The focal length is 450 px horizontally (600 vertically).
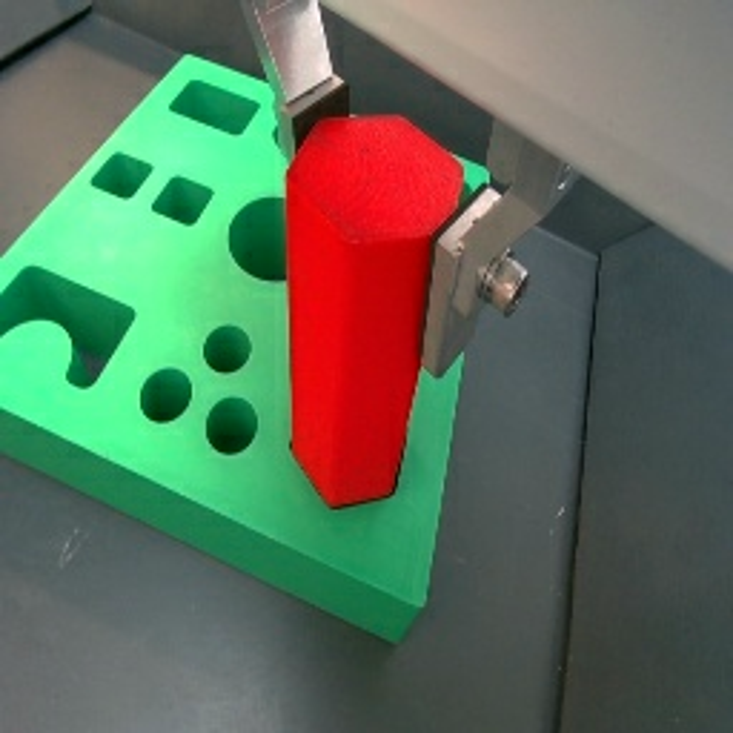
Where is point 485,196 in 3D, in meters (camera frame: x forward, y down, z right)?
(0.115, -0.033, 0.033)

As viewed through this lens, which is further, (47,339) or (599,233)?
(599,233)

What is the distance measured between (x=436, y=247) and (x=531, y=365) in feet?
0.698

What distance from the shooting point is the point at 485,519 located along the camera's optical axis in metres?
0.245

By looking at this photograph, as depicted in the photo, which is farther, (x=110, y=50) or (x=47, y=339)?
(x=110, y=50)

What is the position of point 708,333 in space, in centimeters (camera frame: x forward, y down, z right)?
(25.1, -1.4, 19.8)

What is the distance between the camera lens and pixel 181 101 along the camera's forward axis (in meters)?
0.307

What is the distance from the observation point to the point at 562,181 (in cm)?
8.9

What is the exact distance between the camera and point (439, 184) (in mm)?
121

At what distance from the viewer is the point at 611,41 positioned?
0.056 meters

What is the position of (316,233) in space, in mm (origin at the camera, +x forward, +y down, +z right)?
(116, -26, -11)

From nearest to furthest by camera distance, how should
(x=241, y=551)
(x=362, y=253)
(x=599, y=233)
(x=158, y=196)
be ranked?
(x=362, y=253)
(x=241, y=551)
(x=158, y=196)
(x=599, y=233)

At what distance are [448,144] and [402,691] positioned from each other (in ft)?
1.000

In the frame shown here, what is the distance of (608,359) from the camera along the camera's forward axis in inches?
11.45

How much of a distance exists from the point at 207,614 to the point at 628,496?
0.709 ft

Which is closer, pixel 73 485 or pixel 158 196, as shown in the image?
pixel 73 485

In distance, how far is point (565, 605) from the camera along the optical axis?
0.749 feet

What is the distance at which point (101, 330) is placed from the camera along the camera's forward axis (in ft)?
0.773

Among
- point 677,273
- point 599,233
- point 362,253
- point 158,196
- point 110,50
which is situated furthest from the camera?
point 110,50

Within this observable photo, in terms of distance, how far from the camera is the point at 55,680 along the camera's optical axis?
186 millimetres

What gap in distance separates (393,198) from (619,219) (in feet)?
0.980

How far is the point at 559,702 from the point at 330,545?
12.7 cm

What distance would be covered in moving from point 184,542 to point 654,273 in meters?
0.321
